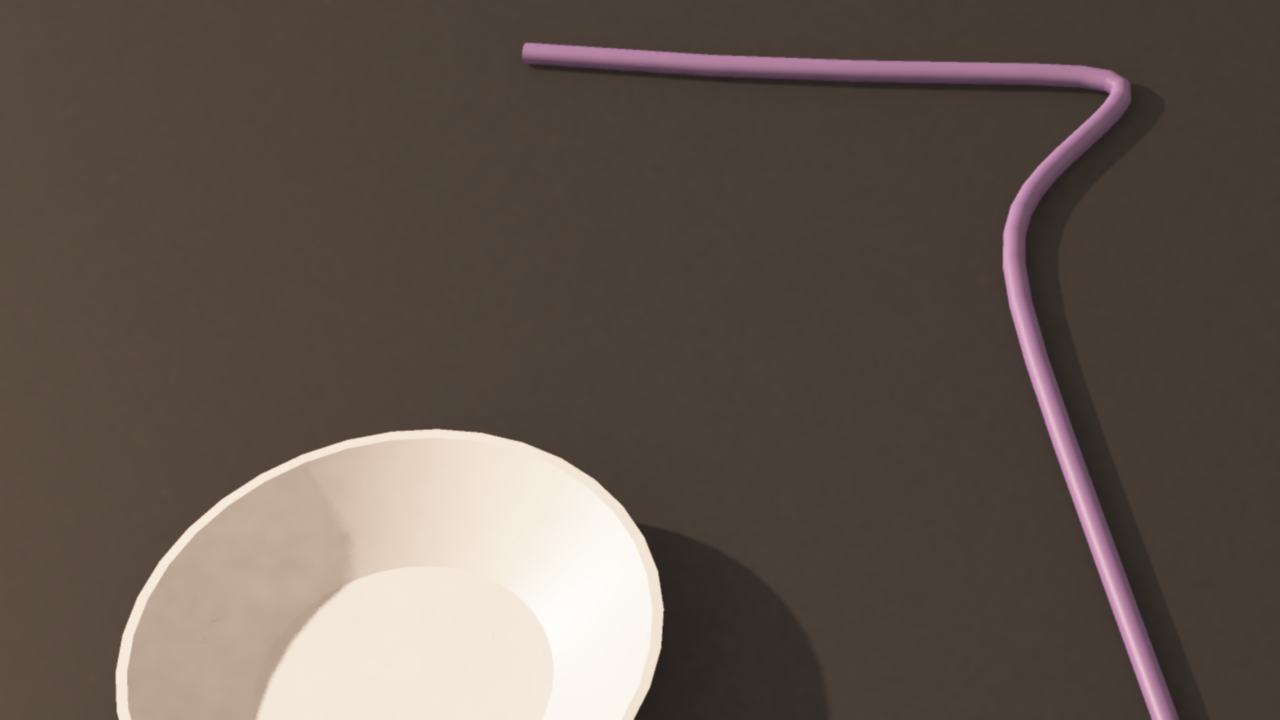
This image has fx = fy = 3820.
The image puts pixel (93, 207) at a depth of 1.188 meters.
Of pixel (1128, 615) and pixel (671, 76), the more remote from the camera is pixel (671, 76).
The 3D distance between pixel (611, 615) and pixel (1010, 275) comes to 0.165 meters.
The straight-line distance between pixel (1233, 267) and pixel (1128, 615) is 0.134 meters.
In camera coordinates, pixel (1233, 267) has a depth of 1.100 meters.
